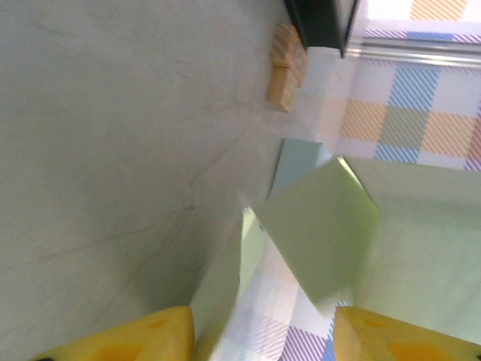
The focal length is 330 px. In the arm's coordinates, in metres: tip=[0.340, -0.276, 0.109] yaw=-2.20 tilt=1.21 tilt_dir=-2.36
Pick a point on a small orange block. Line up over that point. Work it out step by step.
Small orange block: pixel (284, 70)
Spot straight below the gripper: (37, 249)
Gap right in the picture ≈ 0.226 m
Gap up in the picture ≈ 0.015 m
Picture right, in the arm's axes = (cos(yaw), sin(yaw)) = (cos(-2.20), sin(-2.20)) = (-0.589, -0.808)
Picture up, in the arm's axes = (-sin(yaw), cos(yaw)) = (0.808, -0.589)
Move = gap right × picture right + gap up × picture up = 0.226 × (-0.589, -0.808) + 0.015 × (0.808, -0.589) = (-0.121, -0.191) m
Target = tip + move = (0.340, -0.276) + (-0.121, -0.191) = (0.219, -0.467) m
Distance to move = √((-0.121)² + (-0.191)²) = 0.226 m
Lined up already (within 0.02 m)? 0.226 ≥ 0.02, so no
